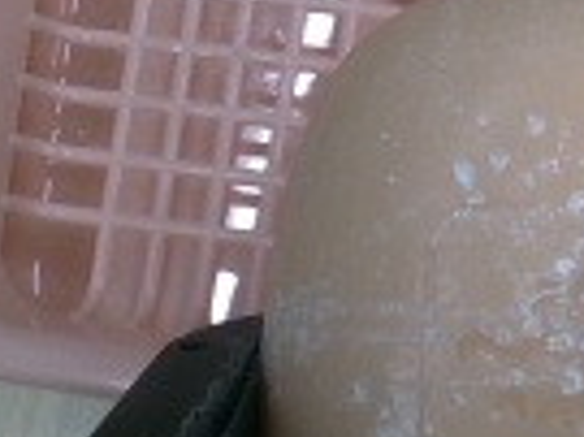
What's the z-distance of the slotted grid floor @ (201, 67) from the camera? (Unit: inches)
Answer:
Looks like 6.5 in.
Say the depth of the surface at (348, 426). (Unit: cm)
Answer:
About 7.6 cm.
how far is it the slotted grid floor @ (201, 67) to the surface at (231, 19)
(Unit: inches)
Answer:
Looks like 0.4 in.
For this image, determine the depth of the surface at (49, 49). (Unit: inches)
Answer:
Close to 6.6 in.
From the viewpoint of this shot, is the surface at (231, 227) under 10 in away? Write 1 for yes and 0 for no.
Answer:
1
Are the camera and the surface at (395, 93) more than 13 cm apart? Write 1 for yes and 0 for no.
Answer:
0
